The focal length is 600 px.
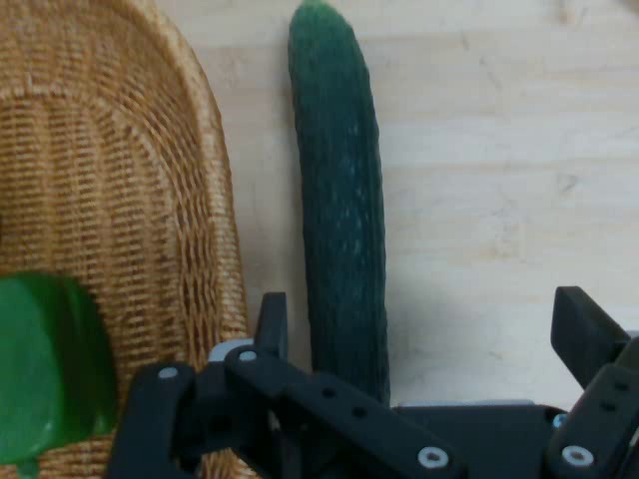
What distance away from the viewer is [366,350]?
0.250 meters

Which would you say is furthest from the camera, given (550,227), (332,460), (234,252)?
(550,227)

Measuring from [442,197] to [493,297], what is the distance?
5.3cm

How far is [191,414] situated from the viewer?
129 millimetres

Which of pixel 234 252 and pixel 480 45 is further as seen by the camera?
pixel 480 45

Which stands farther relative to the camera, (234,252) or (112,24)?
(112,24)

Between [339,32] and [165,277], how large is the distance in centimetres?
14.4

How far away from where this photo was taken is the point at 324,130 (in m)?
0.267

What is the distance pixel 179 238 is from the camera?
0.297 metres

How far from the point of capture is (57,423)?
9.11 inches

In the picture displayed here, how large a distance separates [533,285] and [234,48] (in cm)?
19.0

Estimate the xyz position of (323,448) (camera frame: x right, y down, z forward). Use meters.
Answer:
(0.001, 0.038, 0.109)

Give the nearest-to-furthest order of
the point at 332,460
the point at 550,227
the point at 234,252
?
the point at 332,460 < the point at 234,252 < the point at 550,227

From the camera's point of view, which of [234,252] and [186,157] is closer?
[234,252]

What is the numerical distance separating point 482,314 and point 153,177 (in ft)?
0.575

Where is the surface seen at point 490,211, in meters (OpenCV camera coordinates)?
(0.080, -0.013, 0.284)

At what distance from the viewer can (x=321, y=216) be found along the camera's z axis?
0.261 meters

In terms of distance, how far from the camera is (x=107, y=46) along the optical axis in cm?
30.7

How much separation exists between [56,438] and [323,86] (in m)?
0.182

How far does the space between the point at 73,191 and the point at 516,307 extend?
0.737 ft

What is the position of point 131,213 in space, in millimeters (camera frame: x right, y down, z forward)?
(-95, -13, 305)

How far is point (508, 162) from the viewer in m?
0.287

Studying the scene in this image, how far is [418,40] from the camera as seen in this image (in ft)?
0.996
